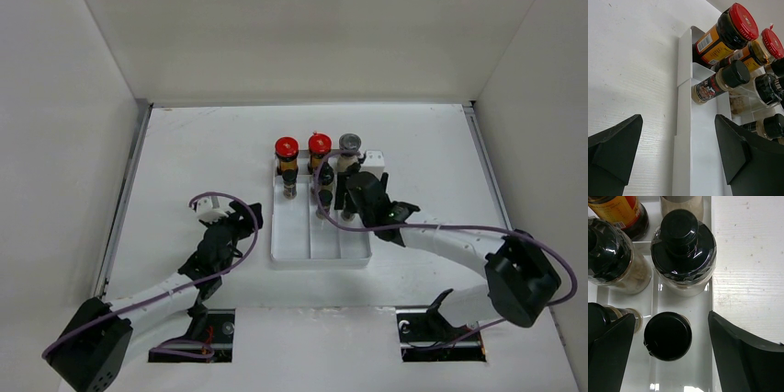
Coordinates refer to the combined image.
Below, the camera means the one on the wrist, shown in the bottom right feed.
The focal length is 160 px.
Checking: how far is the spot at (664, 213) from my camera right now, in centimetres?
21.3cm
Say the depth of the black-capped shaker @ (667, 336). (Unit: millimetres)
133mm
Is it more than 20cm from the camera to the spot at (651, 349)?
No
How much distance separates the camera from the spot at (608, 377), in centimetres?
9.2cm
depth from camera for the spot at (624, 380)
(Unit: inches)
9.0in
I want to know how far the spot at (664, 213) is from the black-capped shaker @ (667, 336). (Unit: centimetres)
16.5cm
